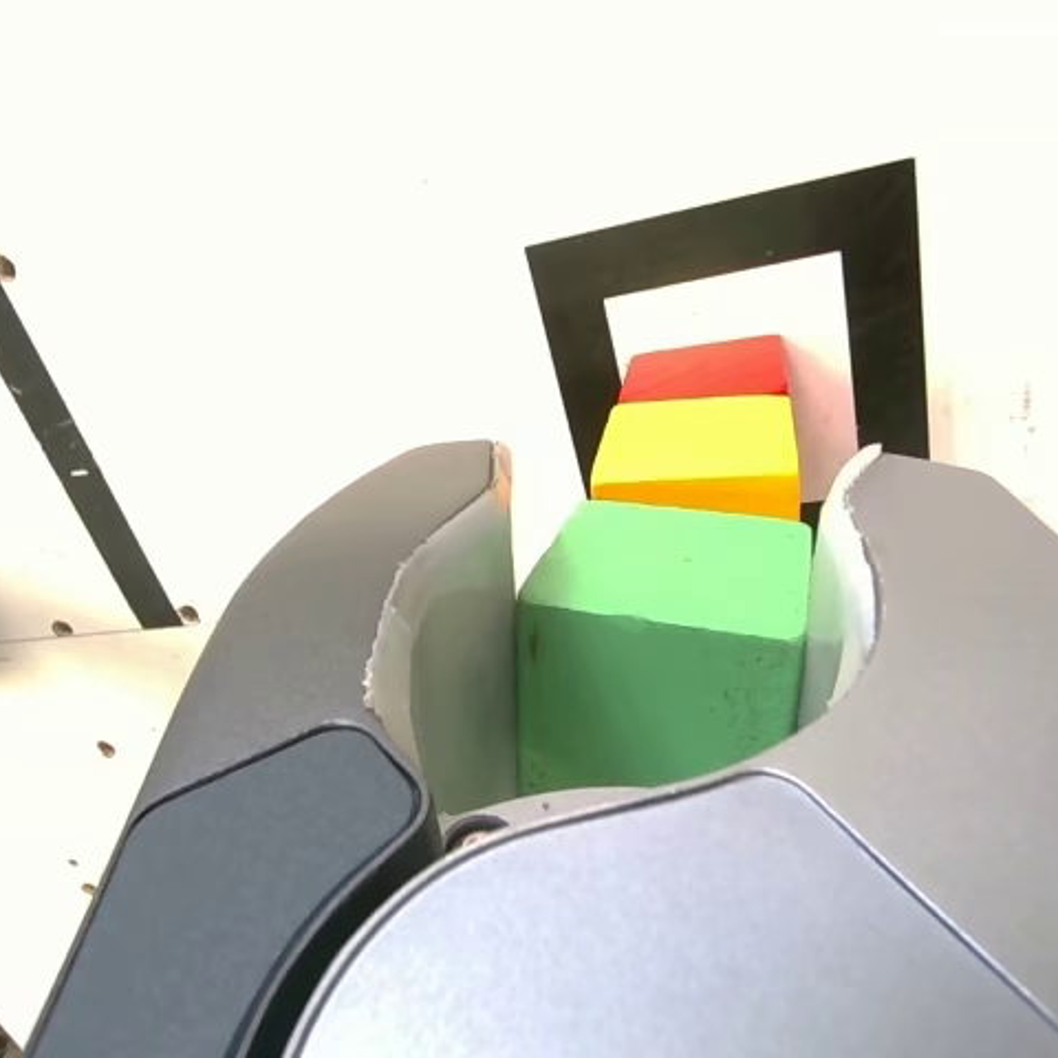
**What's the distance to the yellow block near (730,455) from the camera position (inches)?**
6.8

